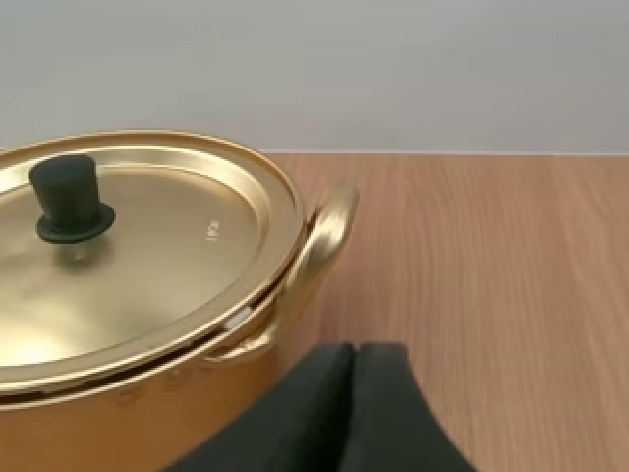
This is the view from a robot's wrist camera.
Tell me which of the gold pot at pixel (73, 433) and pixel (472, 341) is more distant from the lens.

pixel (472, 341)

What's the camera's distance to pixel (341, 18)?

44.5 cm

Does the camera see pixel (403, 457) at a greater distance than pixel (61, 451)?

no

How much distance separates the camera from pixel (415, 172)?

46.7 cm

